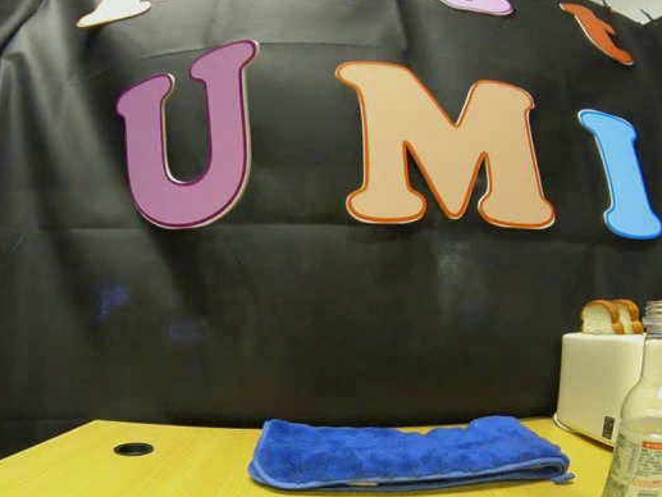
pixel (530, 192) z distance from camera - 0.607 meters
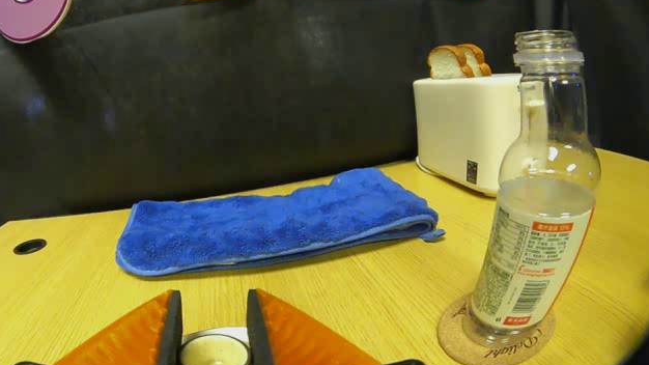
the folded blue towel @ (277, 222) z distance from camera - 0.312 meters
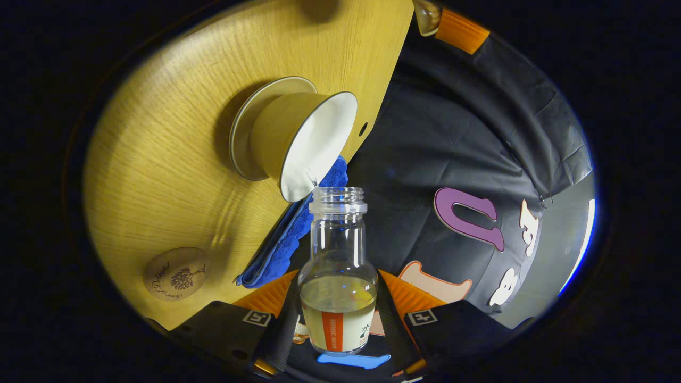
pixel (470, 264) z distance from camera - 0.428 meters
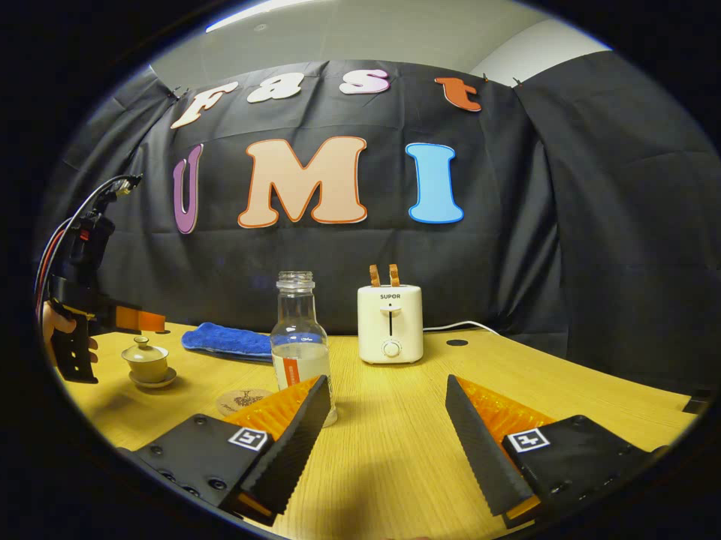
the coaster @ (242, 400) z distance from camera - 0.259 meters
